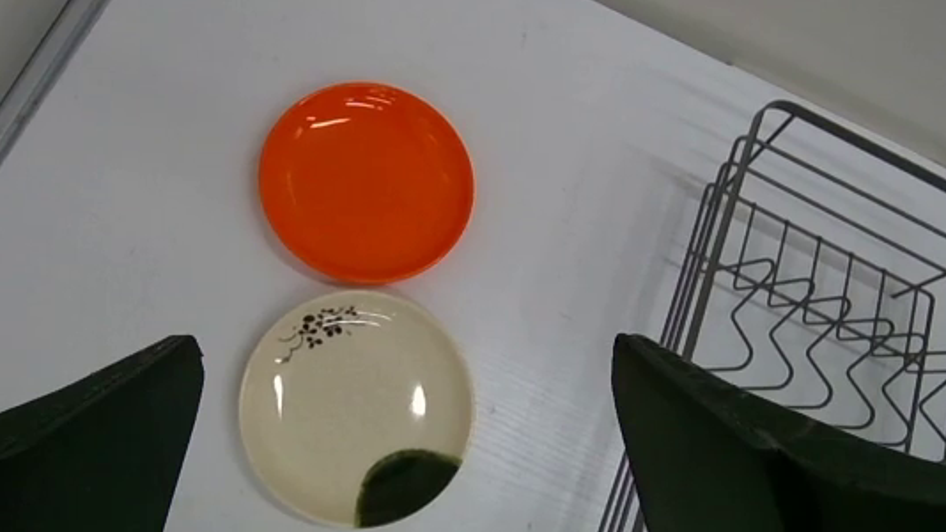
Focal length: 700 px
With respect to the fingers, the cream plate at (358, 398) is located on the left.
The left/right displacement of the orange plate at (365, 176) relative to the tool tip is 4 centimeters left.
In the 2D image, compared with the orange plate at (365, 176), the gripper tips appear lower.
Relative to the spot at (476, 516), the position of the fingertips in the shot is higher.
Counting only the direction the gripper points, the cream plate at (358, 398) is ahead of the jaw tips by 14 centimeters.
